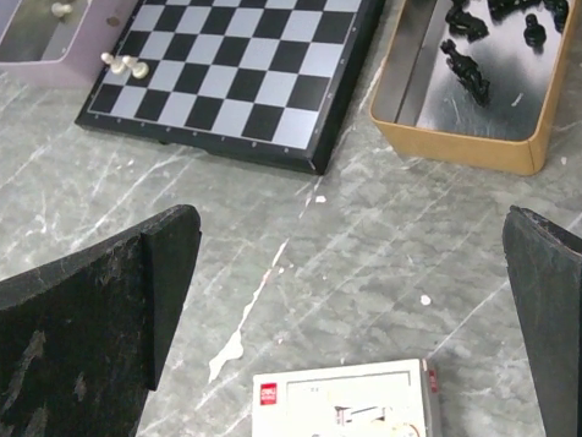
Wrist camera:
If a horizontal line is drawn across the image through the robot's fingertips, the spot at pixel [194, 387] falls below it.
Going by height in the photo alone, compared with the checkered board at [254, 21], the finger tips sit lower.
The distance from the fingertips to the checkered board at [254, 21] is 381 mm.
